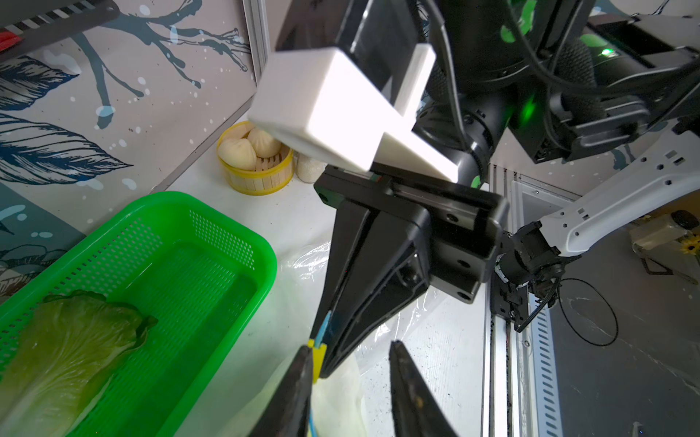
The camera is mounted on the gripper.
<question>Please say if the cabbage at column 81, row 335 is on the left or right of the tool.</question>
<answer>Left.</answer>
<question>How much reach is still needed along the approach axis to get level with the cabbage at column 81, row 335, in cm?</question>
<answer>13.9 centimeters.</answer>
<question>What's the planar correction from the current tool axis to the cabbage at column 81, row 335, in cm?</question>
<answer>32.2 centimeters to the left, 16.9 centimeters down.</answer>
